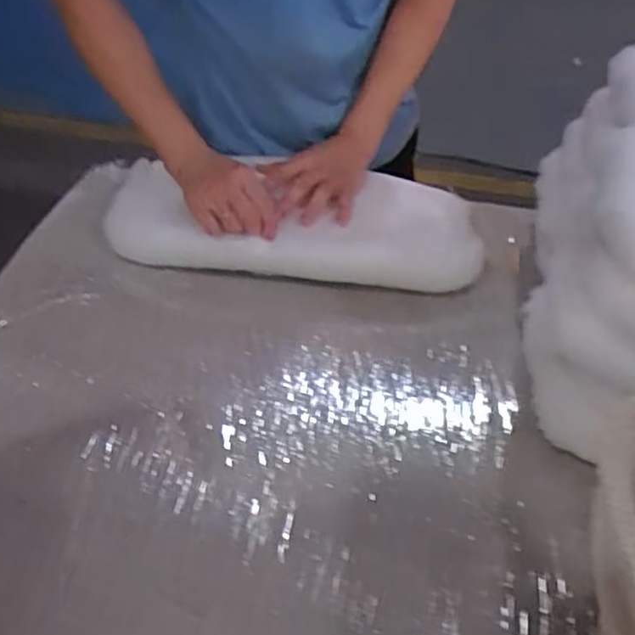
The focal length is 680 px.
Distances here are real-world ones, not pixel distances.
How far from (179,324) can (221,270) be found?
0.087m

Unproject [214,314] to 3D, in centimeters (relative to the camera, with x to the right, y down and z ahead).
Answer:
(-12.5, -0.4, 82.5)

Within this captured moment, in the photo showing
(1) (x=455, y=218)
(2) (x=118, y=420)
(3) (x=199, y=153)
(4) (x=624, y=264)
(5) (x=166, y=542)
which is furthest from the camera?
(1) (x=455, y=218)

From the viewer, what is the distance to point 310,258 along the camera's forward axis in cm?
84.2

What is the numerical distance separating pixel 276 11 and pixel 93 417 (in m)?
0.568

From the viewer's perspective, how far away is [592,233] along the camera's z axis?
1.997 ft

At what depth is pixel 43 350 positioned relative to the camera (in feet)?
2.503

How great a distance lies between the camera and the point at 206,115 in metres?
0.952

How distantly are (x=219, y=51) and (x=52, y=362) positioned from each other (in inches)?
17.37

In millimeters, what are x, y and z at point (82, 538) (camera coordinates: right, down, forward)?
(-206, 194, 594)

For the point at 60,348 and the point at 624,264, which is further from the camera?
the point at 60,348

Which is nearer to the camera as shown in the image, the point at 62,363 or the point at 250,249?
the point at 62,363

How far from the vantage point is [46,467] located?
0.650 meters

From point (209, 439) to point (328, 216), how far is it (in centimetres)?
32.8

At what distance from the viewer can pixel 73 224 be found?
2.969 feet

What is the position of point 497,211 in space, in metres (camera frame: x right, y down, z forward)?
(0.278, -0.163, 1.051)

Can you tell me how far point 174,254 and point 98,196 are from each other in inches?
7.62

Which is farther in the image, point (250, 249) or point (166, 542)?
point (250, 249)

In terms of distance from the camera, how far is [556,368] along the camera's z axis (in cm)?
65.8

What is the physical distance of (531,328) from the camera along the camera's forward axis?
2.438ft

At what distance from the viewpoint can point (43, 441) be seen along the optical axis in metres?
0.673

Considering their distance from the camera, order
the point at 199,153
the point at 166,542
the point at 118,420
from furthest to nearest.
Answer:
the point at 199,153 → the point at 118,420 → the point at 166,542

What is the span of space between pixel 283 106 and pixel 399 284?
289mm
